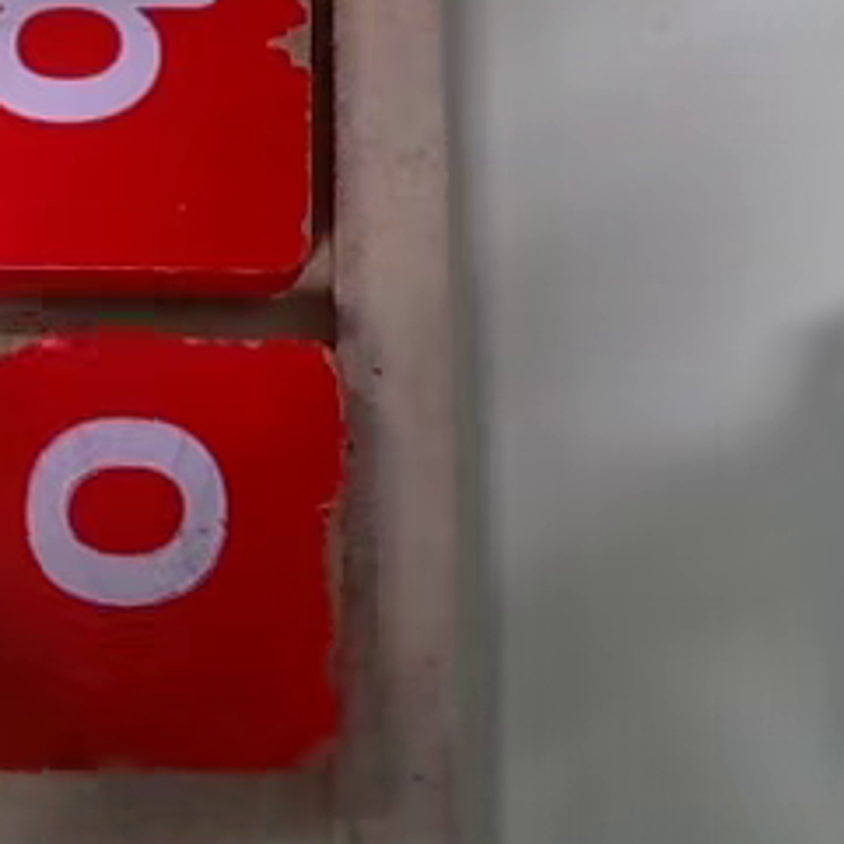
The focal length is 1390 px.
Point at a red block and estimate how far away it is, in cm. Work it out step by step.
Location: (120, 488)
Endpoints: (116, 763), (123, 332)
Size in the image = sqrt((123 - 116)^2 + (763 - 332)^2) = 431 px
Real size ≈ 3.1 cm
Distance from the camera = focal length * real size / size in the image = 1390 * 3.1 / 431 = 10.0 cm
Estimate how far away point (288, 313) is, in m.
0.115
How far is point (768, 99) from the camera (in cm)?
12.8
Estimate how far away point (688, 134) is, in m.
0.126
